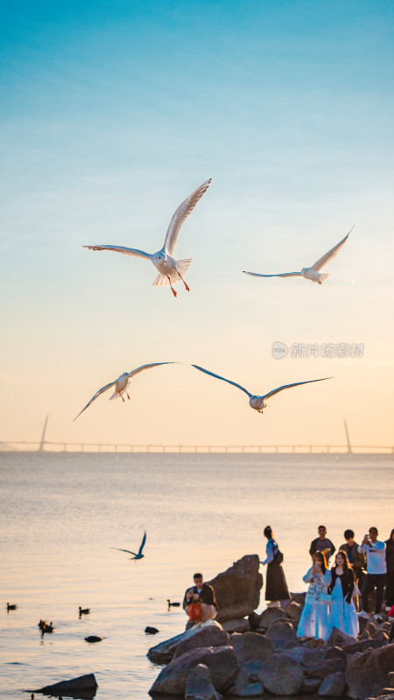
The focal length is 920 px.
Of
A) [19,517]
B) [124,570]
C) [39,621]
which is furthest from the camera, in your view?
[19,517]

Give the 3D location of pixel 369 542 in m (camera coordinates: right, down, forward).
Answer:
(3.45, 3.83, 18.39)

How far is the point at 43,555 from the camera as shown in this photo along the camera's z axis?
41625mm

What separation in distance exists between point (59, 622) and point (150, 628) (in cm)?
271

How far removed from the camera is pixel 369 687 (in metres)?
15.3

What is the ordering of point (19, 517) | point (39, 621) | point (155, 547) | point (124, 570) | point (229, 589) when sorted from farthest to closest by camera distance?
point (19, 517) > point (155, 547) > point (124, 570) > point (39, 621) > point (229, 589)

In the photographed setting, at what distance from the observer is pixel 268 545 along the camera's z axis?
20000 mm

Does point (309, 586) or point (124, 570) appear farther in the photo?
point (124, 570)

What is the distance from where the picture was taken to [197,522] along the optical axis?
6034cm

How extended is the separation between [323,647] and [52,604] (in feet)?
41.2

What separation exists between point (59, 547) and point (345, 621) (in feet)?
98.0

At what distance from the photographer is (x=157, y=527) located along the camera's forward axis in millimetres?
58250

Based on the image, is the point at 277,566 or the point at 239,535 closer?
the point at 277,566

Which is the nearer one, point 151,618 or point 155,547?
point 151,618

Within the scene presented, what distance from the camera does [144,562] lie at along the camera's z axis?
39.3m

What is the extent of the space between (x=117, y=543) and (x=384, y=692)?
3731 cm

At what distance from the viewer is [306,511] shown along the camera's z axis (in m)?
74.2

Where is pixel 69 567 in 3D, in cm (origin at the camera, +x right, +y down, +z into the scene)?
(-514, 878, 3722)

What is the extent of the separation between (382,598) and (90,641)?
24.3 ft

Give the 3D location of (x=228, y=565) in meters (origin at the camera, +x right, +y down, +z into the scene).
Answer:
(1.26, 8.78, 37.53)

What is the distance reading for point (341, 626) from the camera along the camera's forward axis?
1723 cm

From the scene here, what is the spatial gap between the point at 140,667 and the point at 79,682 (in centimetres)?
211

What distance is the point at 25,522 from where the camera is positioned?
199 feet
